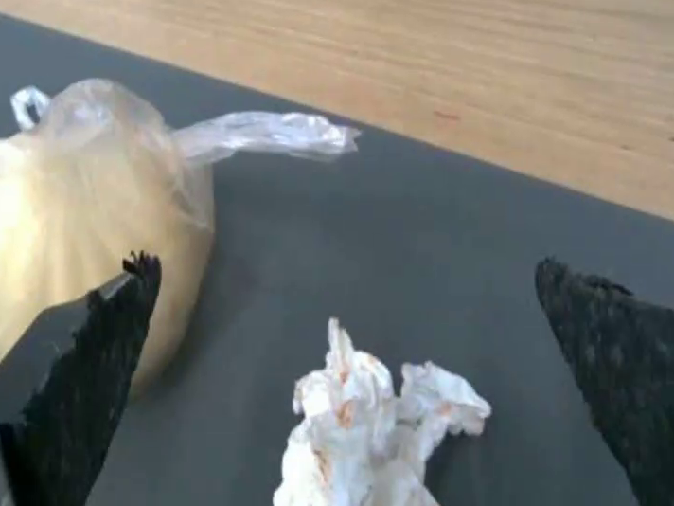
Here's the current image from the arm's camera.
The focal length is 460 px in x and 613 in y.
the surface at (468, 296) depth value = 178 mm
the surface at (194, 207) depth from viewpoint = 156 mm
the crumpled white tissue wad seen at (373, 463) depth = 115 mm
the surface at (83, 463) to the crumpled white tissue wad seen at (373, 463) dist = 66 mm
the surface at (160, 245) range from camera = 143 mm
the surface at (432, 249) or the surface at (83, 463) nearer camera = the surface at (83, 463)
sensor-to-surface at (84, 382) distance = 84 mm
